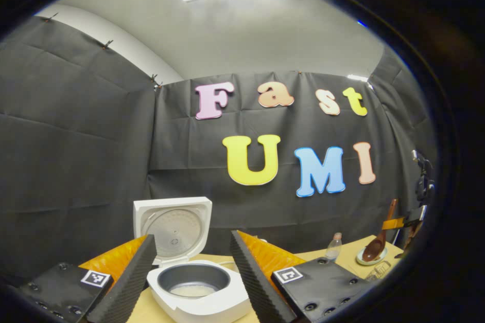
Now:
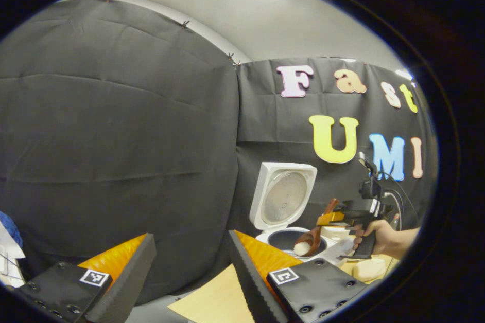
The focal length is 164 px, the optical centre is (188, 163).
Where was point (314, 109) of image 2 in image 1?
[229, 129]
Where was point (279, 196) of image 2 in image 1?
[164, 234]
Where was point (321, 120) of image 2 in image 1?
[236, 141]
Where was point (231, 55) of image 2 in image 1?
[154, 77]
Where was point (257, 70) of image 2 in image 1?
[175, 92]
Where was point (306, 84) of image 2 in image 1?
[224, 102]
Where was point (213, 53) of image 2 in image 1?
[133, 76]
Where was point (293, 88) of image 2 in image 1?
[209, 108]
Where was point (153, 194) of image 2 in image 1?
[57, 227]
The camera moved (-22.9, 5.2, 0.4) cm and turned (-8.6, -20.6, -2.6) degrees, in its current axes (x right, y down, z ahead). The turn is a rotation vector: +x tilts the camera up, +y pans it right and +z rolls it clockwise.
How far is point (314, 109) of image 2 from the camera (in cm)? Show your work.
In image 1: (229, 129)
Lens distortion: too large to triangulate
Depth ≈ 82.4 cm
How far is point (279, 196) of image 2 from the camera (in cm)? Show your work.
In image 1: (164, 234)
Lens distortion: too large to triangulate
Depth ≈ 50.9 cm
